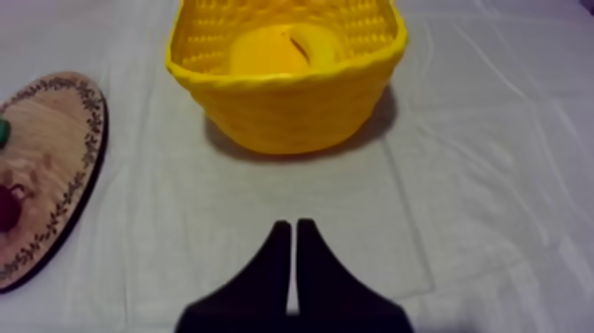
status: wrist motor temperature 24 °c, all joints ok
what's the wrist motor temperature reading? the wrist motor is at 24 °c.
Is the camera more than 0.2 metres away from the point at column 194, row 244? Yes
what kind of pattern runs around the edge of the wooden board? a dark leafy vine pattern
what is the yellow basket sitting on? a white cloth
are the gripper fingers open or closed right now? the gripper is nearly closed, with just a thin gap between the fingers.
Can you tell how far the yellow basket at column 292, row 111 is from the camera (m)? 0.236 metres
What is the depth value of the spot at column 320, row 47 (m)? 0.373 metres
